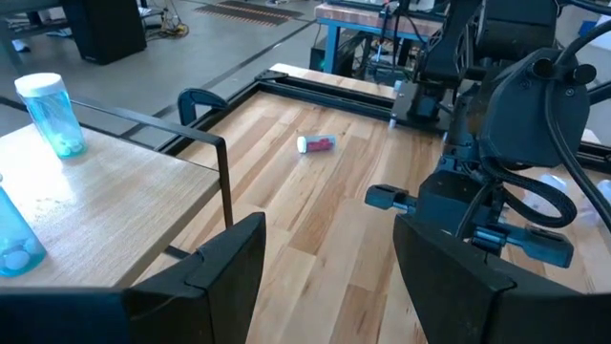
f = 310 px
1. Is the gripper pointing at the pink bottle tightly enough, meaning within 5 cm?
no
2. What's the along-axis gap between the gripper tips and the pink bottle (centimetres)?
41.9 cm
